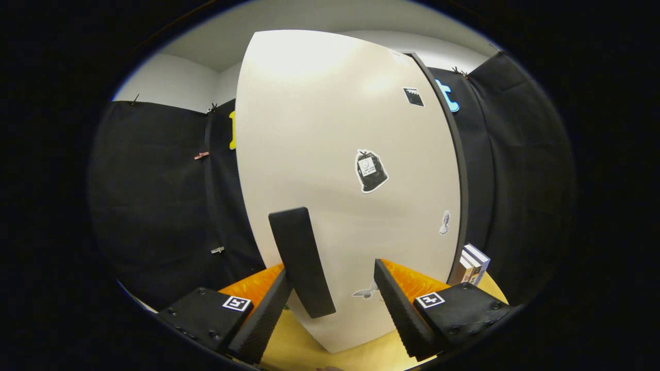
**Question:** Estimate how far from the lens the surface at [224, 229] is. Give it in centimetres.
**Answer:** 78.9cm

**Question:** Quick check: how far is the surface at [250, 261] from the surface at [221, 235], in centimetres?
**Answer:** 24.7cm

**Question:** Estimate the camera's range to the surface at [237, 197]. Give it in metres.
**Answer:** 0.790m

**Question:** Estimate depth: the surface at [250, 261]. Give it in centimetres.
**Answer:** 79.2cm

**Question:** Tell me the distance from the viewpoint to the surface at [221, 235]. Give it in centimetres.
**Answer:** 79.7cm

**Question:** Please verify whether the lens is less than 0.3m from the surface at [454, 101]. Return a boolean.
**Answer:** false

